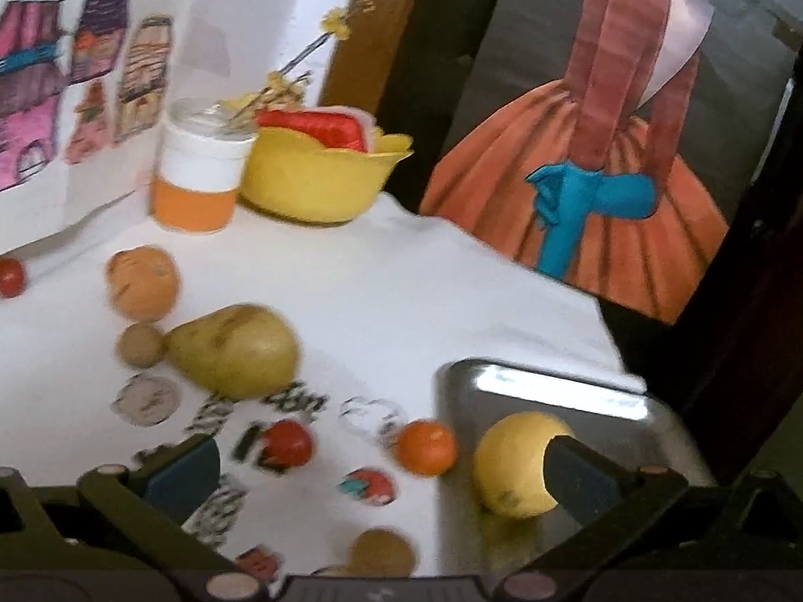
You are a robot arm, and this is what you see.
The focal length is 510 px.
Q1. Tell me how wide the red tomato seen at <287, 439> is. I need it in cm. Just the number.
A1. 2.3

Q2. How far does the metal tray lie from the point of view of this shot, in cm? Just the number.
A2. 36.2

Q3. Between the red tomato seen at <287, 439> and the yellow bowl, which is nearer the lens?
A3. red tomato

